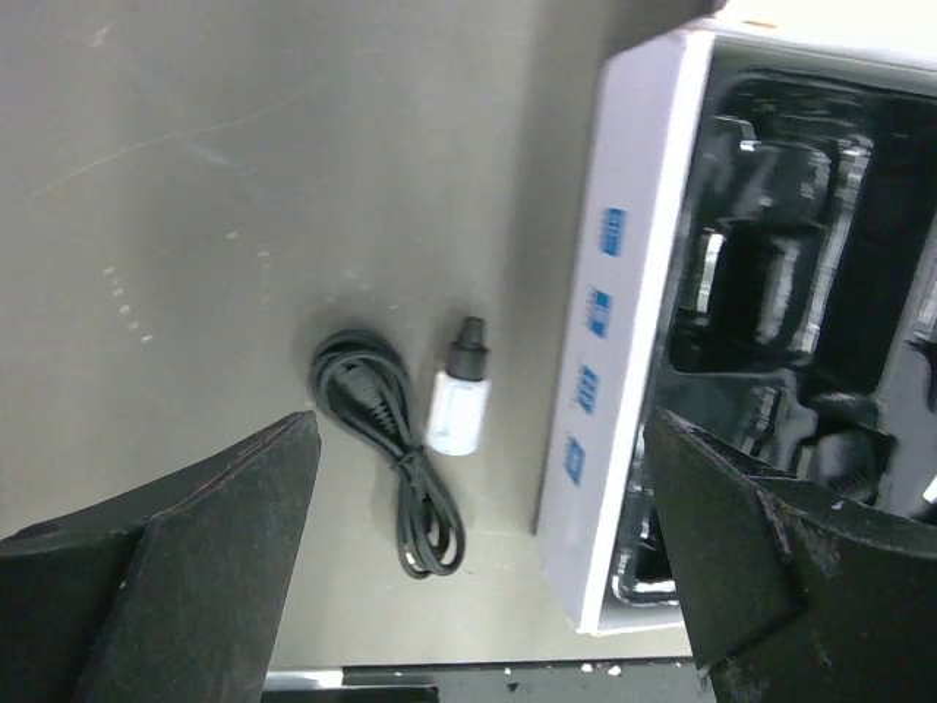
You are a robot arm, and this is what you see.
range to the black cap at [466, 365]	21.7 centimetres
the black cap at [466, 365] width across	1.4 centimetres
